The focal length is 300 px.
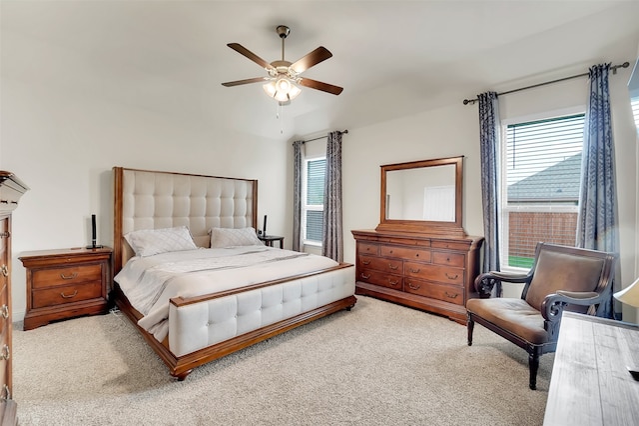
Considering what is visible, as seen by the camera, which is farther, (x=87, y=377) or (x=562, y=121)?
(x=562, y=121)

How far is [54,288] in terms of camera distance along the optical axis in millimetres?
3123

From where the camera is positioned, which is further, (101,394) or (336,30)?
(336,30)

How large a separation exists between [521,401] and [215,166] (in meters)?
4.57

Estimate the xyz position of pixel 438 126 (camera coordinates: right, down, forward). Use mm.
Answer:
(1570, -1137, 3916)

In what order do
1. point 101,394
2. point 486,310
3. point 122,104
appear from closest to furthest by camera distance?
point 101,394 → point 486,310 → point 122,104

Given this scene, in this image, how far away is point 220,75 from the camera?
362 cm

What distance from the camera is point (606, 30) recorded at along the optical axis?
8.25 feet

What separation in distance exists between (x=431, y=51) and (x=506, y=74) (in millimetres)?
878

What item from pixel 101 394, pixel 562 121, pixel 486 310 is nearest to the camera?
pixel 101 394

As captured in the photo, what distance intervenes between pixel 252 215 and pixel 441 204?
9.96ft

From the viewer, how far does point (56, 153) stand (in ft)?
11.2

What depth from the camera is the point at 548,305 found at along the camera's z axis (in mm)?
2088

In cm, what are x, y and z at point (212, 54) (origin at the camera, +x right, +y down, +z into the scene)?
(-113, -167, 313)

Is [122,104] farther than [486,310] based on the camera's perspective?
Yes

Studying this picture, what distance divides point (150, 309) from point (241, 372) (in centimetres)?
96

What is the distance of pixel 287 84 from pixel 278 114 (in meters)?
2.49

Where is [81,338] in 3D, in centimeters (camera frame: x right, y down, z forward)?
(-223, 117, 279)

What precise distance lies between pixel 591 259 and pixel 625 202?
785mm

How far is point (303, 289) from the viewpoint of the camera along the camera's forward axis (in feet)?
9.82

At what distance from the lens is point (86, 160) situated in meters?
3.61

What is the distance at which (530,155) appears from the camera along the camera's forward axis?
3.27 meters

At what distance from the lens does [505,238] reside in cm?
344
